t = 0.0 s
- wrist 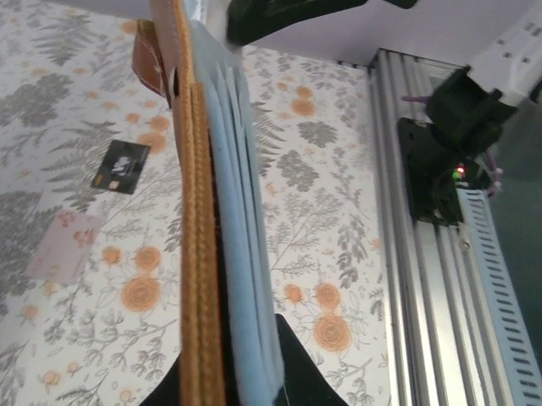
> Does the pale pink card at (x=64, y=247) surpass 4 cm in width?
Yep.
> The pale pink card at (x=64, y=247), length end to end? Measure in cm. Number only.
8.8
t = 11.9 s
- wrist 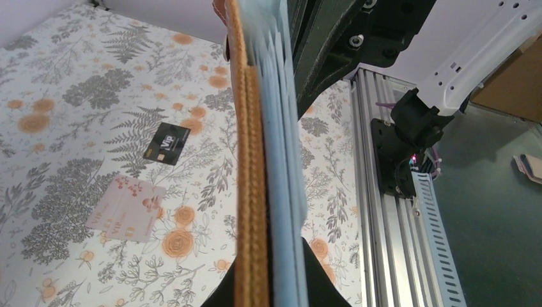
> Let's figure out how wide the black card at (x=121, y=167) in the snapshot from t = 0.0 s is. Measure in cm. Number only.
5.4
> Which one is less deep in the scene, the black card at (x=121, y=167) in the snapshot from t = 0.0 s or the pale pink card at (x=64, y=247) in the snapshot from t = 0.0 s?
pale pink card
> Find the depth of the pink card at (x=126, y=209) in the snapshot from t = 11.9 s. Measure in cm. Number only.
38.0
